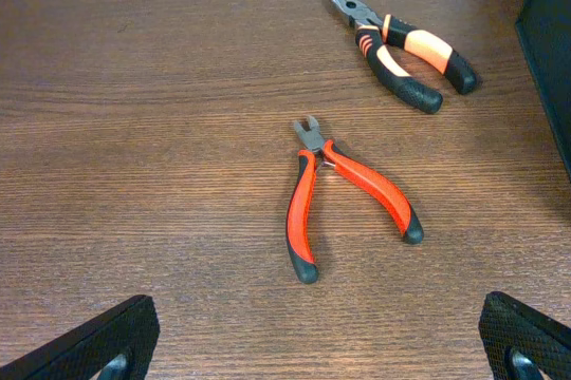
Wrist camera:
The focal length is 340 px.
Input: Forward distance along the gripper's axis, fingertips to the red pliers @ (366,178)? No need to be exact.
Output: 11cm
Input: For alignment with the red pliers @ (366,178), what lateral step should the arm take? No need to be exact.
Output: right by 3cm
